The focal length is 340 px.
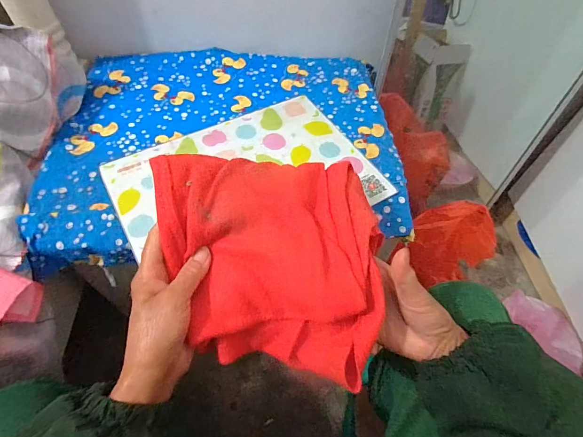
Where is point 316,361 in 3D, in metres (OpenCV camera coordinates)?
(0.021, 0.123, 0.291)

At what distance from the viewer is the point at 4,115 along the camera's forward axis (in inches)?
17.26

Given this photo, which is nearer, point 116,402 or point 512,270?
point 116,402

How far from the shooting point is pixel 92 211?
1.440 ft

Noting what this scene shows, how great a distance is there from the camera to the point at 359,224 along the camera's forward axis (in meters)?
0.321

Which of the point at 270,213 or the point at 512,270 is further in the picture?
the point at 512,270

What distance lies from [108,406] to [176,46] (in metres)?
0.626

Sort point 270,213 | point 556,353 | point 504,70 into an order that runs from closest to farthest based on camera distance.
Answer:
1. point 270,213
2. point 556,353
3. point 504,70

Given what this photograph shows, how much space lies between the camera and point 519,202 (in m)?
0.968

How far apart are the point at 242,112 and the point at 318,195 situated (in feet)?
0.918

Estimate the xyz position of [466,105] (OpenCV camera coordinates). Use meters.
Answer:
(0.608, -0.394, 1.183)

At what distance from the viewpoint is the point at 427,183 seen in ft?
2.938

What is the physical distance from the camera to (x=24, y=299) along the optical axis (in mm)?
384

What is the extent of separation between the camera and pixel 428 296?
318 millimetres

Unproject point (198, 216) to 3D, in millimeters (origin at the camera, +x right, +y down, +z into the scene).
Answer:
(-83, -2, 305)

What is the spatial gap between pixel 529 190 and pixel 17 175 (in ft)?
3.680

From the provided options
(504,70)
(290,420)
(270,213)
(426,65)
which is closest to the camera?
(270,213)

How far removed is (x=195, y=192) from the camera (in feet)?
1.016

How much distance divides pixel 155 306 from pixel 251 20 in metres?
0.566

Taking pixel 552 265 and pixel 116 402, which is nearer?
pixel 116 402

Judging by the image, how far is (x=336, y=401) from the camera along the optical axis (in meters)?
0.772

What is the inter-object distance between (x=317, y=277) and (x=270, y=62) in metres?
0.499

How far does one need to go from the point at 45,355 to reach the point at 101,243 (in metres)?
0.154
